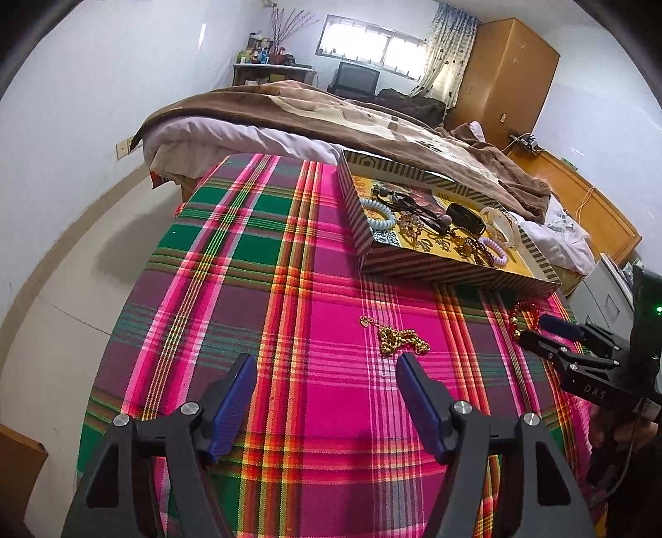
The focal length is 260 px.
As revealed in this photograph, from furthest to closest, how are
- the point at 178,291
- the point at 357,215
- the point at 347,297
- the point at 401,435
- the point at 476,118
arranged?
the point at 476,118, the point at 357,215, the point at 347,297, the point at 178,291, the point at 401,435

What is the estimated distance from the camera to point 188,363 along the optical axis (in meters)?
0.131

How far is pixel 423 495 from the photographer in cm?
10.5

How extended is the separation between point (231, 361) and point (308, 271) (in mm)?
96

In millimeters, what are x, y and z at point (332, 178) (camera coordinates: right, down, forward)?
(6, -156, 336)

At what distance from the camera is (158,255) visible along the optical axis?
0.580ft

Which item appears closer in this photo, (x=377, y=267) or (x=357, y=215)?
(x=377, y=267)

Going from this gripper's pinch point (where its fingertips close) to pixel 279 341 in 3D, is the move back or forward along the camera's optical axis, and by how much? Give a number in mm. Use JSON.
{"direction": "forward", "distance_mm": 26}

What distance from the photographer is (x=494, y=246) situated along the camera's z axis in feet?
1.021

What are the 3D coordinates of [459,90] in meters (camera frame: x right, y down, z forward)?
(1.361, -2.066, 1.756)

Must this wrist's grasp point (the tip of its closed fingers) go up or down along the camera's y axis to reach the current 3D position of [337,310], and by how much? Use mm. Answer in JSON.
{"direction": "up", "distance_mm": 19}

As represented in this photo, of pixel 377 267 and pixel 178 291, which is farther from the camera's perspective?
pixel 377 267

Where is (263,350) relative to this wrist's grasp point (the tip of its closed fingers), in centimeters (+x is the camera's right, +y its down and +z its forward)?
(-3.9, 0.3, 1.9)

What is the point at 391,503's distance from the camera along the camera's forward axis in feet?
0.330

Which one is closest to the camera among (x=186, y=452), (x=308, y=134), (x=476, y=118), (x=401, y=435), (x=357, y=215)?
(x=186, y=452)

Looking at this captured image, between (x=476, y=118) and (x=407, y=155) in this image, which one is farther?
(x=476, y=118)

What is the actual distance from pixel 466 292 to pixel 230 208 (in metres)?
0.259

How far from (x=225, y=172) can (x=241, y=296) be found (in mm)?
210

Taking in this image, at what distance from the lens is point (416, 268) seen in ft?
0.699

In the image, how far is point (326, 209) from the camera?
27.4 cm

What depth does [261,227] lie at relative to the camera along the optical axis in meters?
0.228

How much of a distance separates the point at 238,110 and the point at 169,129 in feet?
0.680

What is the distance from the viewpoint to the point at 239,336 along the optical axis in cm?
15.2

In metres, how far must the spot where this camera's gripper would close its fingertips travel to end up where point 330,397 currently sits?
0.030

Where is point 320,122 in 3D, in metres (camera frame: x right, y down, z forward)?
(-0.026, -0.558, 0.720)

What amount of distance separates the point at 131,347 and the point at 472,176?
114.7 cm

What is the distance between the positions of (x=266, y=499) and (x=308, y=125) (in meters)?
0.822
